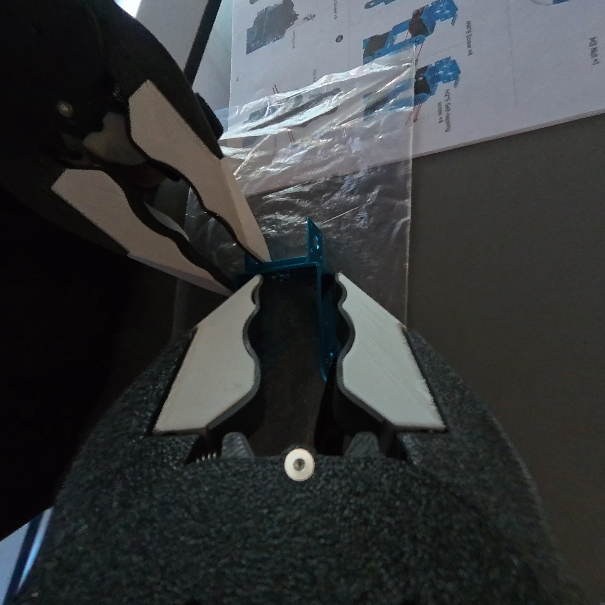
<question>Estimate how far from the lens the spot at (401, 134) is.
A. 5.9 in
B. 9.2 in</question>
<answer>A</answer>
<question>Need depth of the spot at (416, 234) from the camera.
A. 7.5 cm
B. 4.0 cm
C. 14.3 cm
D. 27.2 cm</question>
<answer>C</answer>
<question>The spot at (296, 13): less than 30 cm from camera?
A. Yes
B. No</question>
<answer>A</answer>
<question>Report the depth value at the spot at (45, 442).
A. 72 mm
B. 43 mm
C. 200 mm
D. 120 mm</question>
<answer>C</answer>
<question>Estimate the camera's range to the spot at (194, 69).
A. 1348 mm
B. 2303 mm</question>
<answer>A</answer>
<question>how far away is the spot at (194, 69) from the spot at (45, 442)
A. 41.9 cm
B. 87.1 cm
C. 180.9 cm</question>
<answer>C</answer>
